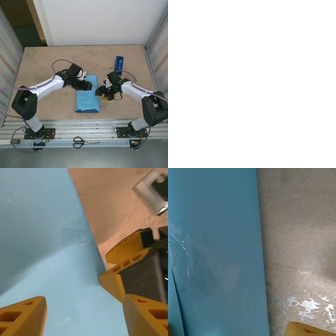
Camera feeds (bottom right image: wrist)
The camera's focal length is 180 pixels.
Is the separation between the paper at (214, 217) and the tool tip below 10 cm? yep
